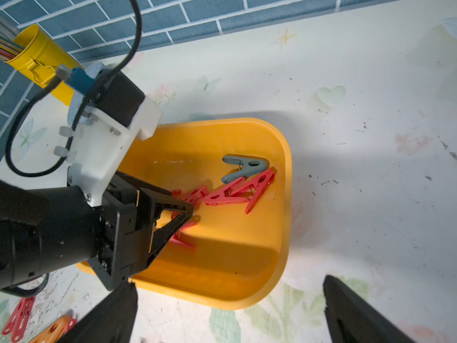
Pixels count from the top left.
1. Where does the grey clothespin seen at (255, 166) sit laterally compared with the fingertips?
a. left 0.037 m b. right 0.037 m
b.
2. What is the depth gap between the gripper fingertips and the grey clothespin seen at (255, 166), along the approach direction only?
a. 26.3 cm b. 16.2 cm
b.
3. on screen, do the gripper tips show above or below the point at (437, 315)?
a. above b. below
a.
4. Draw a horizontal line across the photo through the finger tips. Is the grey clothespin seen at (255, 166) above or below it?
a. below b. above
b.
